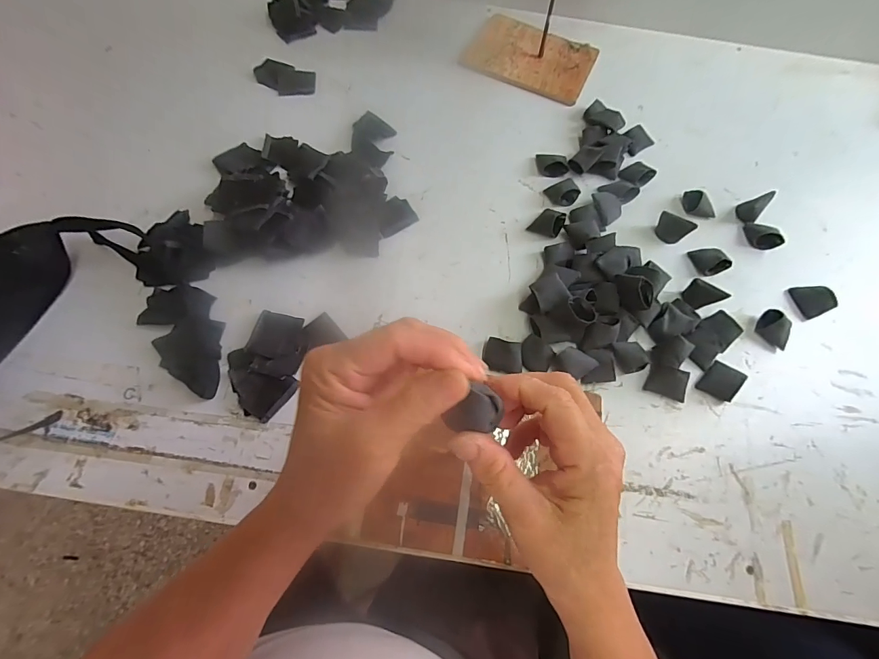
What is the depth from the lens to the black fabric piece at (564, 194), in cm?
55.2
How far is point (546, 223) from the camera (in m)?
0.514
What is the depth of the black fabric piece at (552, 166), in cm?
56.9
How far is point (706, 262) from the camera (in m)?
0.516
